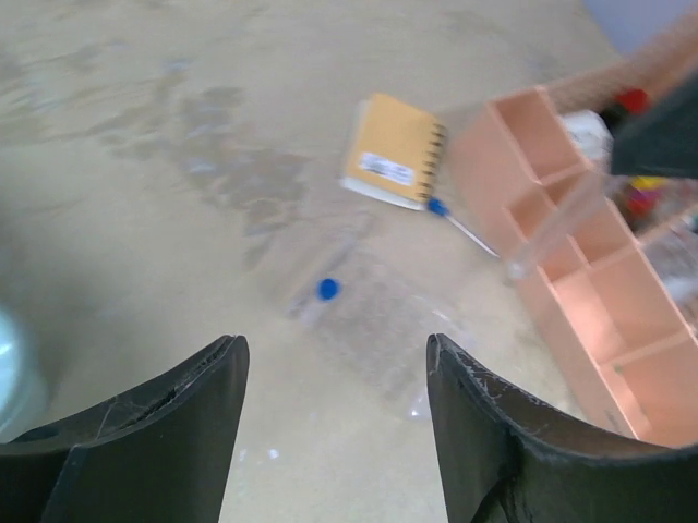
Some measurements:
Measured from the camera, the tan spiral notebook is 18 in away.
Side to side, the width of the tan spiral notebook is about 3 in.
